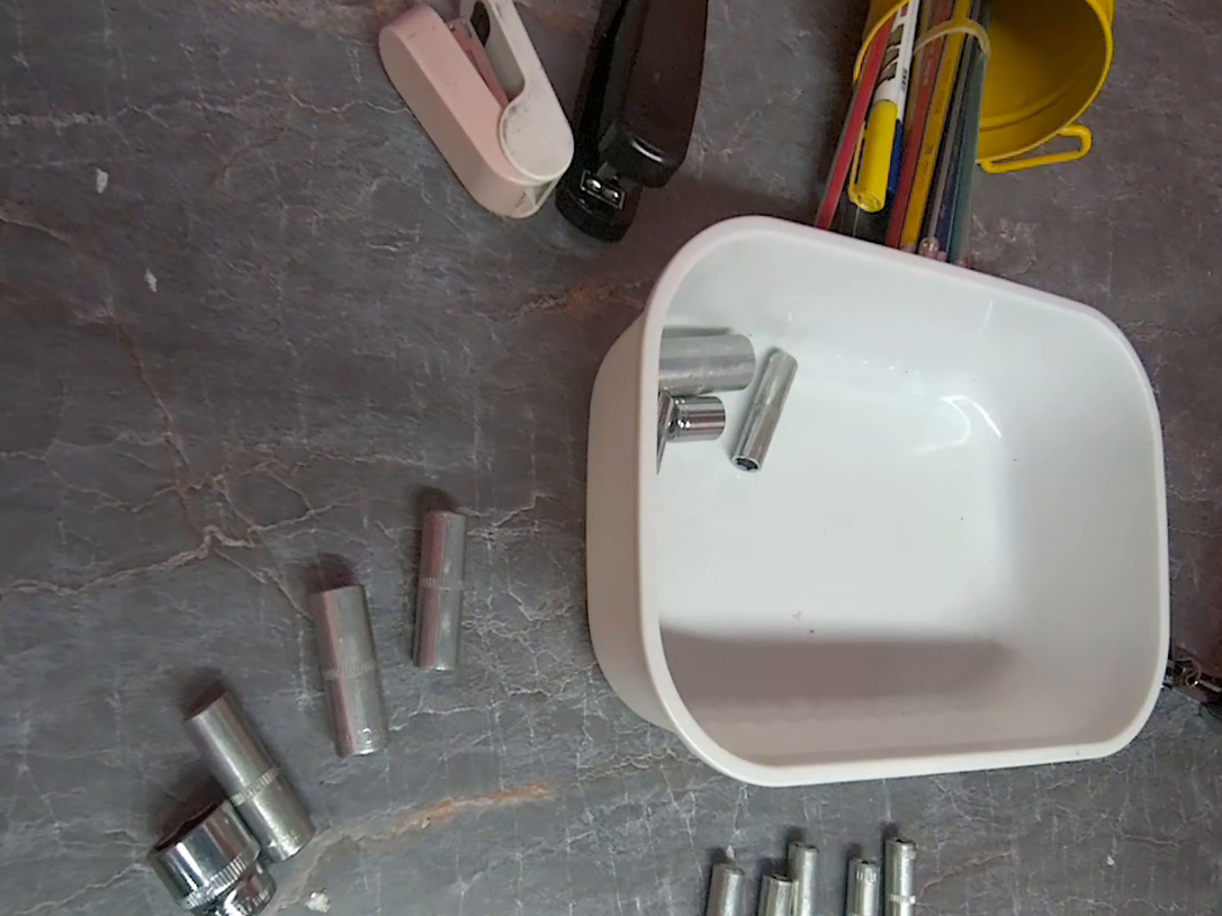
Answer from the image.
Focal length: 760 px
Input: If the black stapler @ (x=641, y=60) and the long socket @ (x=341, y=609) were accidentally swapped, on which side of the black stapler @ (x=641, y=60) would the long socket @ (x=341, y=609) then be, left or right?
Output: right
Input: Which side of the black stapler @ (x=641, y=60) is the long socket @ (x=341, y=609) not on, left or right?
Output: right
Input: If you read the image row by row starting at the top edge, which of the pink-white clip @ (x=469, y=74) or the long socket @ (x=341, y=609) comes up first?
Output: the pink-white clip
